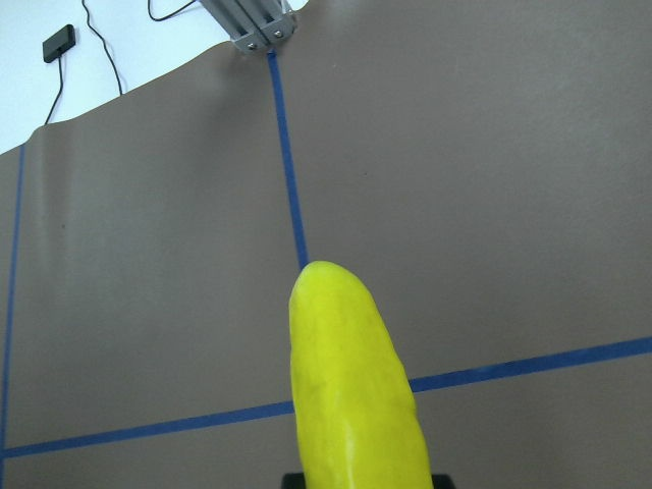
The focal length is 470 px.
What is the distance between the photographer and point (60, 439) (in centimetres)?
48.7

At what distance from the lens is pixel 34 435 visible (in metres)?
0.504

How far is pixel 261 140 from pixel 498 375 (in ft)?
1.024

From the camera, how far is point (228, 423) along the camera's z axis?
41.4 cm

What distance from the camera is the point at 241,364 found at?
0.424 m

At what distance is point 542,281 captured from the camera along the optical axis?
1.121ft

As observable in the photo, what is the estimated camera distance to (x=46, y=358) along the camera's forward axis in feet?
1.726

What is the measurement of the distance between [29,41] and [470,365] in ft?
3.369

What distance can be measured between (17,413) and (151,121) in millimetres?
363

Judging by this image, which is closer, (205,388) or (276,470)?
(276,470)

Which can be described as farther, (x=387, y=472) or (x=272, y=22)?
(x=272, y=22)

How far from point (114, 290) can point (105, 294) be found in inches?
0.54

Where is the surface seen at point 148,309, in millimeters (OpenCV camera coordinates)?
(-184, 69, 485)

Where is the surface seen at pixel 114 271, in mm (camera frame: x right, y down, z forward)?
(-233, 32, 518)

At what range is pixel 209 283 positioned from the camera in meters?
0.462

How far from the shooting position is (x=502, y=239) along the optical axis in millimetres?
361

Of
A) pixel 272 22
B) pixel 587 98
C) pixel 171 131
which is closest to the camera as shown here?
pixel 587 98

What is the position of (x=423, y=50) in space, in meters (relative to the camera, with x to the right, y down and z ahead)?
(0.089, -0.177, 0.432)

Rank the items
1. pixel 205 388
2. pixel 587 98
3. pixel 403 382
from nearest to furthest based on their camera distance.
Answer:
pixel 403 382
pixel 587 98
pixel 205 388

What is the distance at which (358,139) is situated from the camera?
43.6 cm

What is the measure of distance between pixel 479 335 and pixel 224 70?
39.2 cm

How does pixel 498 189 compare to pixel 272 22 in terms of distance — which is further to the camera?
pixel 272 22

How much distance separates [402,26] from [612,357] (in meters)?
0.335
